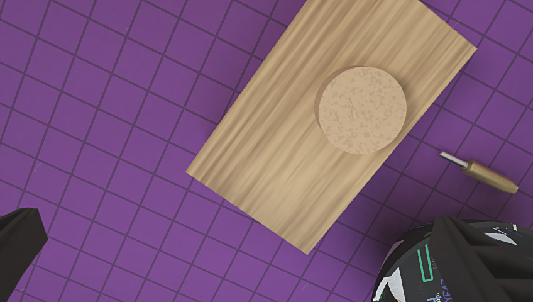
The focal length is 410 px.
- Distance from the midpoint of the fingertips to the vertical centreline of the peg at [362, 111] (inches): 2
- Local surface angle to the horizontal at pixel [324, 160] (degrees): 0
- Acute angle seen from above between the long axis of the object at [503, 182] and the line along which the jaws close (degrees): 25
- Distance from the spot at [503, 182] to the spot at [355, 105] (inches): 5
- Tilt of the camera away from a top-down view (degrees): 13
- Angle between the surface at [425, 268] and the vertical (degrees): 90
